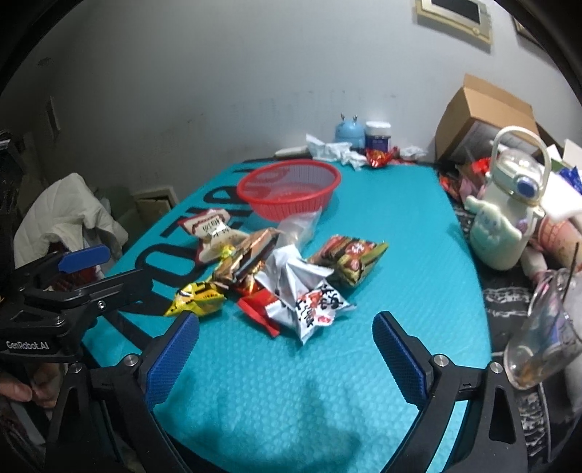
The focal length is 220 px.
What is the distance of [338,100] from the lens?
0.516 m

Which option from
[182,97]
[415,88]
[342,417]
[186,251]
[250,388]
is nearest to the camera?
[342,417]

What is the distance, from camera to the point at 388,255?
27.2cm

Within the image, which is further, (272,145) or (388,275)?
(272,145)

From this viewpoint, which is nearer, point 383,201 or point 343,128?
point 383,201

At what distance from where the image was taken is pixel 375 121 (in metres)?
0.519

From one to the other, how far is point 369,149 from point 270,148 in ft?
1.051

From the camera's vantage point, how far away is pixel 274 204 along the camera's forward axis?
1.016ft

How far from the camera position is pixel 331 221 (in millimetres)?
352

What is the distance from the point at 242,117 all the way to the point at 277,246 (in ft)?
1.860

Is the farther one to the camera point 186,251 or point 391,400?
point 186,251

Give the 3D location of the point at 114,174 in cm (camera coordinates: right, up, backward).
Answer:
(-105.5, 44.9, -101.5)

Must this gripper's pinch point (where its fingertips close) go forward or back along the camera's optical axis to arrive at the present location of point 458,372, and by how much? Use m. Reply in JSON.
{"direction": "back", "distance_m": 0.076}

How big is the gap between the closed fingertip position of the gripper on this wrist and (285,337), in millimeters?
102

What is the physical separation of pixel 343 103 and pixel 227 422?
702mm

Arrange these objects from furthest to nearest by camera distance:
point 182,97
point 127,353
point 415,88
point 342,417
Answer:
1. point 182,97
2. point 415,88
3. point 127,353
4. point 342,417

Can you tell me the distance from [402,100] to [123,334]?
78.3cm

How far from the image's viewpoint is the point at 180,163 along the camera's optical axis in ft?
2.712

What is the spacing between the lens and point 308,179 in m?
0.433

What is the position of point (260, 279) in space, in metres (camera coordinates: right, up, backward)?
(-0.028, -0.034, -0.242)

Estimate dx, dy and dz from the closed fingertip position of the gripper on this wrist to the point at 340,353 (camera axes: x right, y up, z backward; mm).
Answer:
(50, -63, -63)

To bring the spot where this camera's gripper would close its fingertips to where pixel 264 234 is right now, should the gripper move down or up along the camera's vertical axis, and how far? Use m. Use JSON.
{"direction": "up", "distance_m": 0.053}

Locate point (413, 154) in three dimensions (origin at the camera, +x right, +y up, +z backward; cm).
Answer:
(32.7, 24.1, -47.4)

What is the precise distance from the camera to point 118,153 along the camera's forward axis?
2.934 ft

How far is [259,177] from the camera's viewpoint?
426 mm

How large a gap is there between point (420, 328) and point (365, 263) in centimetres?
9.1

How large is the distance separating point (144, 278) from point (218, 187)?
466 millimetres
